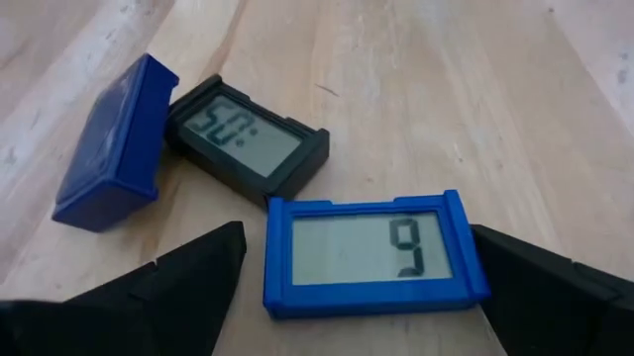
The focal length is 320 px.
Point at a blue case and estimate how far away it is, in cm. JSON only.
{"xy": [109, 143], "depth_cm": 10.3}
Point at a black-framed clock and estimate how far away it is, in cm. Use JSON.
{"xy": [248, 140], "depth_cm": 12.5}
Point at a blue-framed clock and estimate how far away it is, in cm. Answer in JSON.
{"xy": [371, 250], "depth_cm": 9.9}
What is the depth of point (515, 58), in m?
0.166
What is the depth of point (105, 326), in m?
0.048
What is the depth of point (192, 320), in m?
0.074
